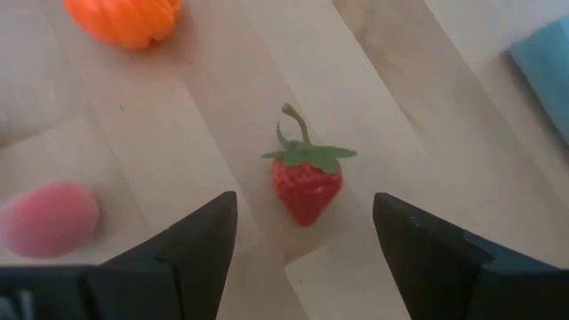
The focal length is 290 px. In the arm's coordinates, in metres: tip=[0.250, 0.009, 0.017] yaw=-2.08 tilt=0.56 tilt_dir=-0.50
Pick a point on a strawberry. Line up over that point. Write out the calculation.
Strawberry: at (307, 181)
Spot straight below the gripper: (308, 208)
Error right in the image ≈ -0.001 m
Error up in the image ≈ 0.011 m
Image right, in the arm's axes = (cos(yaw), sin(yaw)) = (cos(-2.08), sin(-2.08)) = (-0.487, -0.873)
Image up, in the arm's axes = (-sin(yaw), cos(yaw)) = (0.873, -0.487)
Move = error right * image right + error up * image up = -0.001 * (-0.487, -0.873) + 0.011 * (0.873, -0.487) = (0.010, -0.004) m
New position = tip + move = (0.250, 0.009) + (0.010, -0.004) = (0.260, 0.005) m
Distance to move = sqrt(0.010^2 + (-0.004)^2) = 0.011 m
Lined up already (within 0.02 m)? 0.011 < 0.02, so yes
